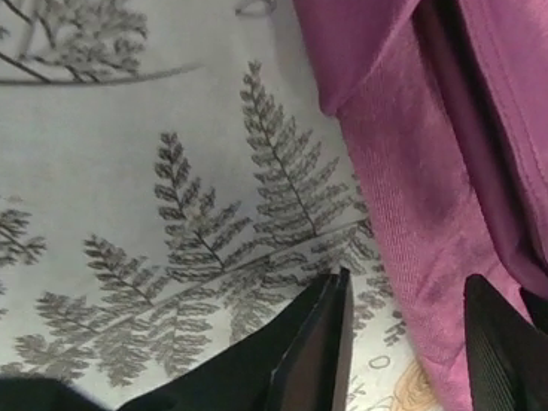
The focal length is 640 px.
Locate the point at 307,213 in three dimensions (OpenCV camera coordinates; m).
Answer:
(0.007, 0.002, 0.134)

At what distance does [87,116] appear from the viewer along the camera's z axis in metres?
0.099

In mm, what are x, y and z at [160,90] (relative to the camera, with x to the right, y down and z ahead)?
(-17, -18, 103)

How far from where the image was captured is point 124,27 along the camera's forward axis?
0.311ft

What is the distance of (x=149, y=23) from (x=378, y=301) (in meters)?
0.097

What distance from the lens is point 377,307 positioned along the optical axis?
16.7 centimetres

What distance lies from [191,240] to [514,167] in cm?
7.6

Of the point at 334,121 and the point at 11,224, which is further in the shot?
the point at 334,121

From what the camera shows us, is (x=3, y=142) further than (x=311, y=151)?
No

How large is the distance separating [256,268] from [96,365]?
3.4cm

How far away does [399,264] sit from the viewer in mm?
155

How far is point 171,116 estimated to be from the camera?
106 mm

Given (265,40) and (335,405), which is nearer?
(265,40)

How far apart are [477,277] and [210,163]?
6.1 centimetres

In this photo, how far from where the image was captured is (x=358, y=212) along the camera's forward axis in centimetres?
14.2

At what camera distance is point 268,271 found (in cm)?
13.7

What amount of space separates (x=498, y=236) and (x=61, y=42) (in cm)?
11.2

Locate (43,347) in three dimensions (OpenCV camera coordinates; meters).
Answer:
(-0.038, 0.024, 0.119)

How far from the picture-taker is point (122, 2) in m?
0.093

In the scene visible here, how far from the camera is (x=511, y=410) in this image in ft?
0.253
